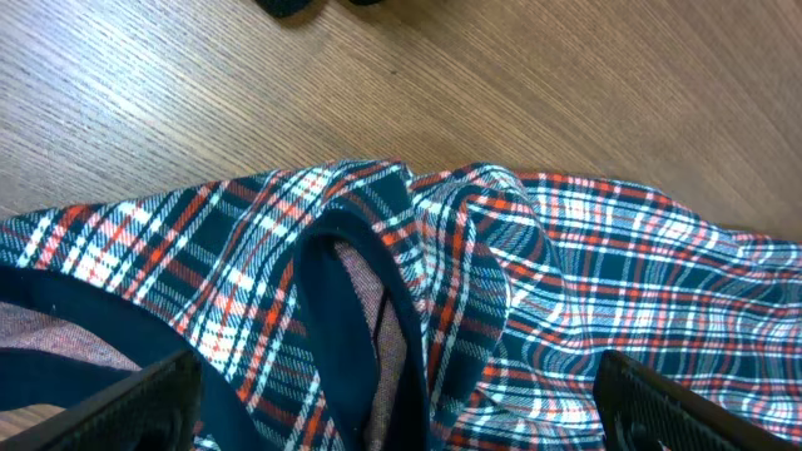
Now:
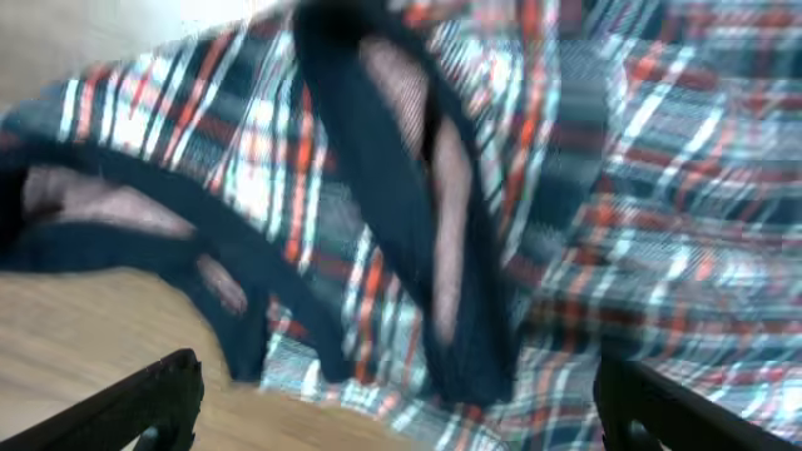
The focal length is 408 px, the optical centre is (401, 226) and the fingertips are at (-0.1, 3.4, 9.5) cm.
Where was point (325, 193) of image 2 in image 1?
[283, 352]
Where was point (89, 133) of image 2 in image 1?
[53, 264]
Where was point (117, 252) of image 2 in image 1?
[47, 386]
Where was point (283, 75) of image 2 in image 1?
[267, 257]
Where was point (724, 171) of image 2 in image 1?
[563, 341]
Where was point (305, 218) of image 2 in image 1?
[260, 369]
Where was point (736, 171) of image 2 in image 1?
[570, 341]
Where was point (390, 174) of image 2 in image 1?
[347, 351]
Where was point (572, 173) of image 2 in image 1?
[474, 351]
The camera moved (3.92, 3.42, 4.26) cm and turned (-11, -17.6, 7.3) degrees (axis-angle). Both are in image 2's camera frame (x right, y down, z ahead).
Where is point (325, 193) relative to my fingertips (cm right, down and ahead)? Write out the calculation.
Match in image 1: (283, 352)
Lens distortion: small
With the camera's turn undone = (283, 352) rotated by (11, 17.6, -7.3) degrees = (424, 272)
Parallax in x = 424 - 325 = 99 px
Pixels from centre = 424 - 401 = 23 px
Depth = (focal length · move right - pixels from centre · move ahead) / parallax = (408 · 3.92 - 23 · 4.26) / 99 = (1599.36 - 97.98) / 99 = 1501.38 / 99 = 15.2 cm
Right of the camera = (x - centre x) · depth / focal length = (325 - 401) · 15.2 / 408 = -2.8 cm
Down from the camera = (y - centre y) · depth / focal length = (193 - 226) · 15.2 / 408 = -1.2 cm
Offset = (right, down, depth) - fingertips = (-2.8, -1.2, 15.2) - (-0.1, 3.4, 9.5) = (-2.7, -4.6, 5.7) cm
Would closing now pinch that exact spot? no
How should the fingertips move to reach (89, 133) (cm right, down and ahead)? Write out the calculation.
Match in image 1: (53, 264)
Lens distortion: small
With the camera's turn undone = (53, 264) rotated by (11, 17.6, -7.3) degrees = (232, 214)
Parallax in x = 232 - 89 = 143 px
Pixels from centre = 232 - 401 = -169 px
Depth = (focal length · move right - pixels from centre · move ahead) / parallax = (408 · 3.92 - (-169) · 4.26) / 143 = (1599.36 - (-719.94)) / 143 = 2319.3 / 143 = 16.2 cm
Right of the camera ≈ -12.6 cm
Down from the camera ≈ -3.8 cm
Offset = (right, down, depth) - fingertips = (-12.6, -3.8, 16.2) - (-0.1, 3.4, 9.5) = (-12.5, -7.2, 6.7) cm
Would closing now pinch that exact spot? no
